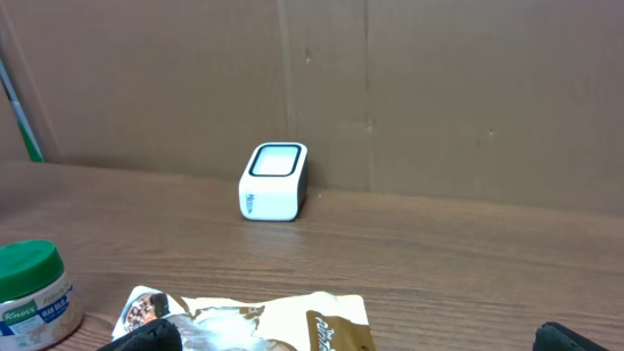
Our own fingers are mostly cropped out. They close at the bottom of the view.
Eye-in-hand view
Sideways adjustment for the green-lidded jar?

left 282 millimetres

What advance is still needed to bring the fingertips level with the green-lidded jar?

approx. 181 millimetres

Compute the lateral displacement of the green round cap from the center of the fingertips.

left 290 millimetres

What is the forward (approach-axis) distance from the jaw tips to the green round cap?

approx. 197 millimetres

